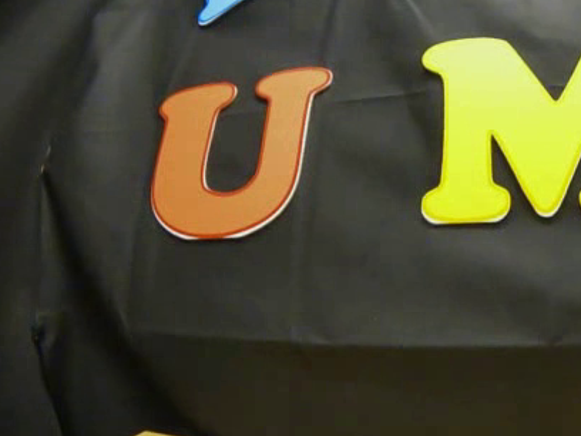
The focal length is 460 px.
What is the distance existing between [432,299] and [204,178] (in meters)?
0.38

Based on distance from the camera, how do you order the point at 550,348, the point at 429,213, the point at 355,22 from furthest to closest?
the point at 355,22, the point at 429,213, the point at 550,348

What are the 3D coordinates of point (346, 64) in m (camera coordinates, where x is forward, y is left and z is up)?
(0.630, -0.062, 0.250)

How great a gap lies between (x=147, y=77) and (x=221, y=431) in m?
0.64

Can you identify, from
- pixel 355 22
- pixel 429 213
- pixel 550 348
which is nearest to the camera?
pixel 550 348

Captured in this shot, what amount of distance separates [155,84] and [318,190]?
0.40 m

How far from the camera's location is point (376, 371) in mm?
491

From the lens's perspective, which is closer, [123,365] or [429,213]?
[429,213]

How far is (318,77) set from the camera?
0.64 meters

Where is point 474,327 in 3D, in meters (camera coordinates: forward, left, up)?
(0.456, -0.200, -0.136)

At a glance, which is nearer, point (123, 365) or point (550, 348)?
point (550, 348)

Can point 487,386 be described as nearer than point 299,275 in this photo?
Yes

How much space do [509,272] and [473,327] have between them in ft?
0.27

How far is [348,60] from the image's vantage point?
0.63m

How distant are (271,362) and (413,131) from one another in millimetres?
372

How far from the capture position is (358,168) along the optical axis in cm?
57.4

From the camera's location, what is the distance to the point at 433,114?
0.55 m

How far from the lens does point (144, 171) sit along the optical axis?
713 mm

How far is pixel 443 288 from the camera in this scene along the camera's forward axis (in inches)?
19.06

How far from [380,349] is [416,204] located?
0.20m

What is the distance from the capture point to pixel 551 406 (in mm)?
406

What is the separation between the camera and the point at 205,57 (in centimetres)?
73.9

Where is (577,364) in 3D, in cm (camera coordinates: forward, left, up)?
(40.1, -30.8, -18.3)
